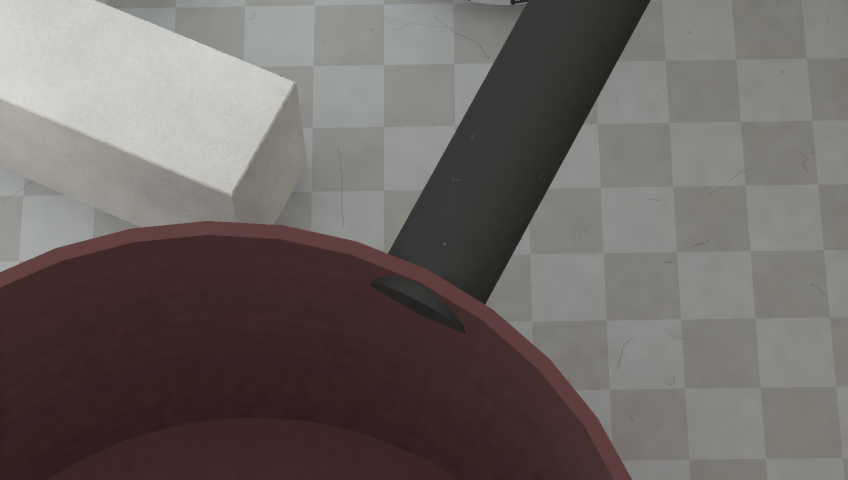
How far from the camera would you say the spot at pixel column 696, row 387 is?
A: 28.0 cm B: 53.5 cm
B
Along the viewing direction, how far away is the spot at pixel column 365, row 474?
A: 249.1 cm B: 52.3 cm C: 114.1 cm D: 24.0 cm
B
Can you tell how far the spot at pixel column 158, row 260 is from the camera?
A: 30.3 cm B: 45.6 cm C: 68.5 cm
B
